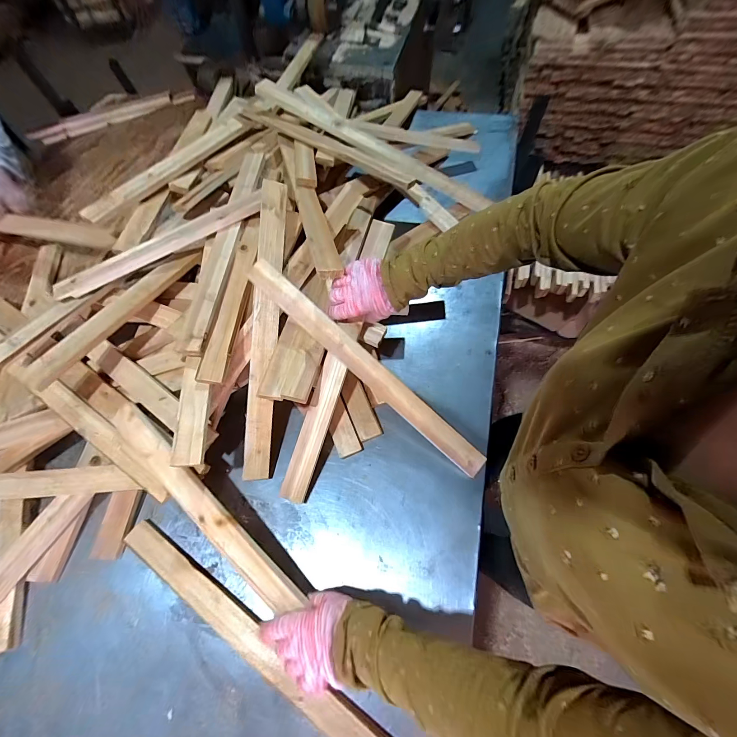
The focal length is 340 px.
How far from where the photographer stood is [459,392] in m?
0.612

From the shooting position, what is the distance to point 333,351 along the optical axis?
0.543 m

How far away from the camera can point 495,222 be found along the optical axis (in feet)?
1.309

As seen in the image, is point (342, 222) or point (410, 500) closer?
point (410, 500)

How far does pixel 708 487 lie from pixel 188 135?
1.115m

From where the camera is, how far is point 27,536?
0.507 metres

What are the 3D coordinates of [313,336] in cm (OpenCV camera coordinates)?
(-8.9, -5.2, 54.3)

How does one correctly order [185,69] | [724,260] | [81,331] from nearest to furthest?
1. [724,260]
2. [81,331]
3. [185,69]

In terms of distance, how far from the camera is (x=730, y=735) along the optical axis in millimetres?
142

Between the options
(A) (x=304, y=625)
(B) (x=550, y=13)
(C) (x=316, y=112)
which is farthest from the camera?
(B) (x=550, y=13)

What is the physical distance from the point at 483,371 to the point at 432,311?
0.545 feet

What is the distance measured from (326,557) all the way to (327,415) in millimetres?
219

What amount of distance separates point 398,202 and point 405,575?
2.594 ft

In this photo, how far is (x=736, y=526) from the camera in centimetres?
15.1

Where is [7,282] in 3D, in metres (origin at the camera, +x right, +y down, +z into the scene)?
(-0.842, -0.201, 0.783)

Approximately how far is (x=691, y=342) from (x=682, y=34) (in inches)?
70.63

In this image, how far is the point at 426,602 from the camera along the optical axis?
1.577 feet

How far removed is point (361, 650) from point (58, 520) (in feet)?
1.639

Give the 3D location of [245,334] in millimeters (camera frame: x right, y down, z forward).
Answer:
(-202, -56, 555)

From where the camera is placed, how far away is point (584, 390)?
0.813ft

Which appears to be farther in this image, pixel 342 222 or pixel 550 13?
pixel 550 13

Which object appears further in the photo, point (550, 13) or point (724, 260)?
point (550, 13)

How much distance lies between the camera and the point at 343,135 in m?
0.751
